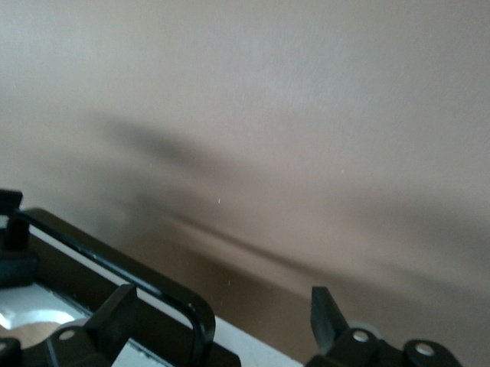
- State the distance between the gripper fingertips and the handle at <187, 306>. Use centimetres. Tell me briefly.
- Estimated at 3.3 cm.
